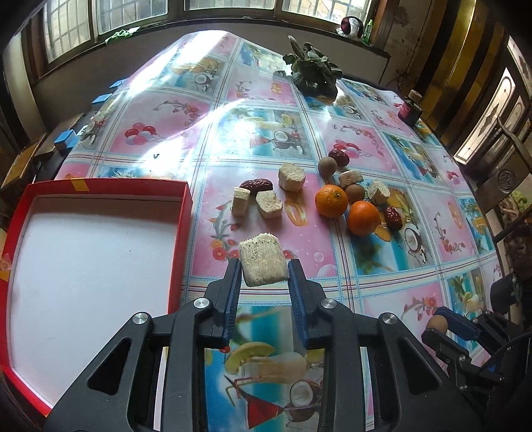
Question: If the dark bottle seen at (411, 108) were picked up and set down right beside the pale sugarcane chunk, would it have moved mostly away from the camera or toward the camera?
Answer: toward the camera

Question: Seen from the reverse side of a transparent slide of this photo, which side of the dark bottle seen at (411, 108) is the pale sugarcane chunk on: right or left?
Answer: right

Question: Which way would a fan aimed from the pale sugarcane chunk at the dark bottle seen at (411, 108) push the air, left or right as seen by the camera?
Answer: right

